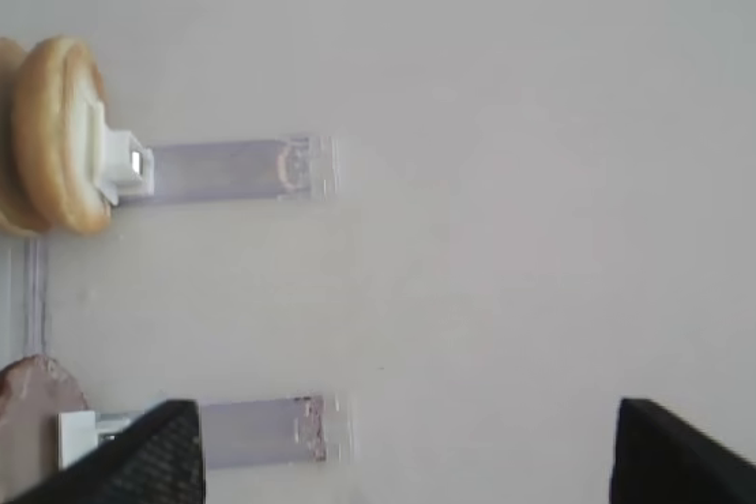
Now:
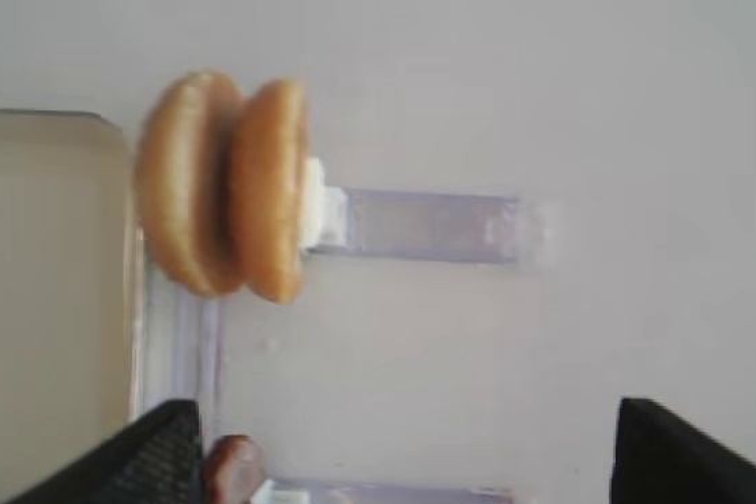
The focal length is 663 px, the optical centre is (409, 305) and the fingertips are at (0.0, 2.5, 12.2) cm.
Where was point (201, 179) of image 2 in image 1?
out of view
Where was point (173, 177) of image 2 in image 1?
out of view
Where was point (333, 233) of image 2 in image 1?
[138, 183]
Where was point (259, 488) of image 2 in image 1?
[76, 411]
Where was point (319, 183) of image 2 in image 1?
[104, 126]
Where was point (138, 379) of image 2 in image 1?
out of view
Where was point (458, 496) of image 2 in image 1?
[275, 404]
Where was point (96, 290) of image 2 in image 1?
out of view
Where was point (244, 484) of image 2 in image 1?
[49, 398]
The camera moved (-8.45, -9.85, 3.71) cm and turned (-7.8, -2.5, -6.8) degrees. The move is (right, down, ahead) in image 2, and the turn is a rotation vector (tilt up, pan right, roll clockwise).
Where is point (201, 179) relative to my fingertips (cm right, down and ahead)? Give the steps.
Match in image 1: out of view, so can't triangulate
Estimated depth ≈ 24.7 cm
Right of the camera = (x − centre x) × depth ÷ focal length = (201 − 409) × 24.7 ÷ 663 = -7.7 cm
Down from the camera = (y − centre y) × depth ÷ focal length = (179 − 305) × 24.7 ÷ 663 = -4.7 cm
From the fingertips = (right, down, depth) − fingertips = (-7.7, -4.7, 24.7) − (0.0, 2.5, 12.2) = (-7.7, -7.2, 12.5) cm
Between the fingers? no
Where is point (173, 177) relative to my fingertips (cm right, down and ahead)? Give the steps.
Match in image 1: out of view, so can't triangulate
Estimated depth ≈ 23.9 cm
Right of the camera = (x − centre x) × depth ÷ focal length = (173 − 409) × 23.9 ÷ 663 = -8.5 cm
Down from the camera = (y − centre y) × depth ÷ focal length = (177 − 305) × 23.9 ÷ 663 = -4.6 cm
From the fingertips = (right, down, depth) − fingertips = (-8.5, -4.6, 23.9) − (0.0, 2.5, 12.2) = (-8.5, -7.1, 11.7) cm
Between the fingers? no
